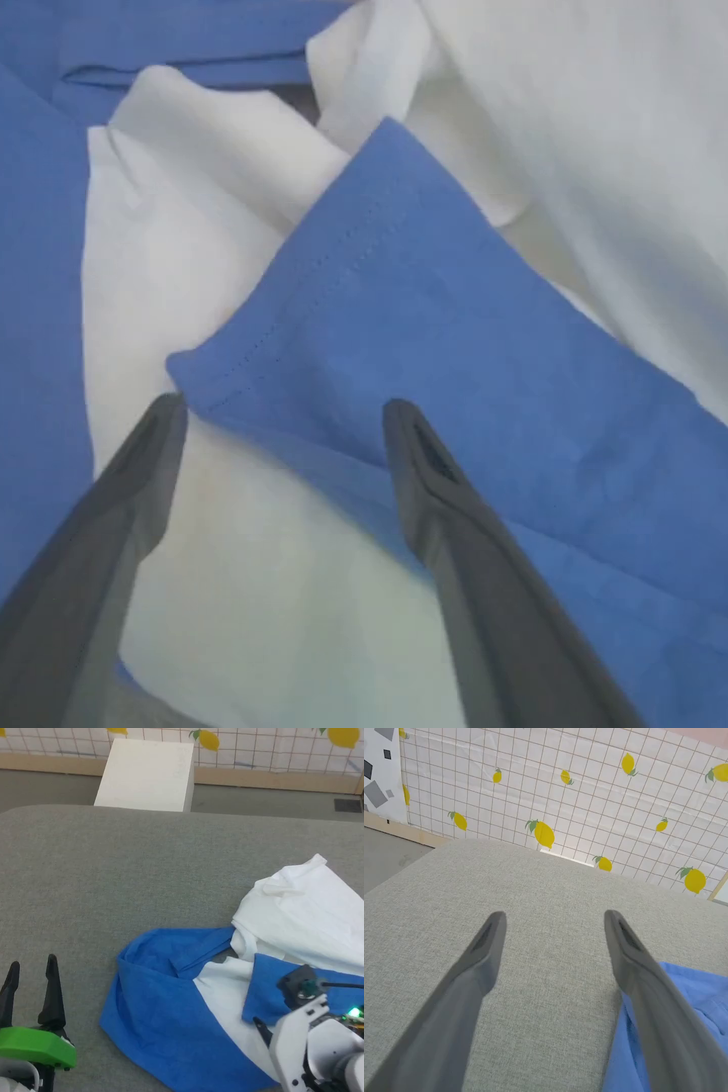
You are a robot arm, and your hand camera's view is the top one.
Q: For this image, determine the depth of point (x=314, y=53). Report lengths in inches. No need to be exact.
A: 6 inches
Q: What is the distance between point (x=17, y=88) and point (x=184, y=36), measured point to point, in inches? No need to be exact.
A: 2 inches
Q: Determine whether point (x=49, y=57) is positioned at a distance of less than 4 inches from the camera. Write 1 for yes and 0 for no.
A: 0
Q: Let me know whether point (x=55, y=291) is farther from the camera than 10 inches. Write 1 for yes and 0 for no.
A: 0
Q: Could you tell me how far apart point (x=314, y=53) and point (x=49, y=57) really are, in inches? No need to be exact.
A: 3 inches
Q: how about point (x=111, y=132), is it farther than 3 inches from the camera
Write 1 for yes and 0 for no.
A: 1
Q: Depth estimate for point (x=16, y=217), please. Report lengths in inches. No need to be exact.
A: 6 inches
